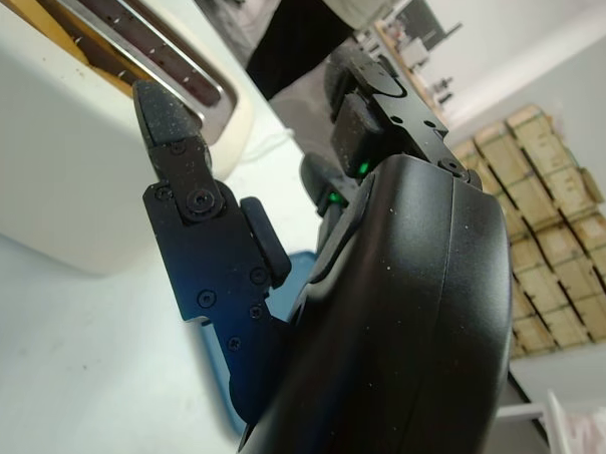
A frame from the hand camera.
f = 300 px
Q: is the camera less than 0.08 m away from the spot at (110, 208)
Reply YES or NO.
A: NO.
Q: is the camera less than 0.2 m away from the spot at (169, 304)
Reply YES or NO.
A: NO.
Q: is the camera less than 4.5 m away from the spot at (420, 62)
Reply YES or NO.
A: YES.
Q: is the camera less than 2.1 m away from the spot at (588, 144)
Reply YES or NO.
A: NO.
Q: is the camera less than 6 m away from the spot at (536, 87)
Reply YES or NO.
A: YES.
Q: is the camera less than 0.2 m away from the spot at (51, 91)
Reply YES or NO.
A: YES.
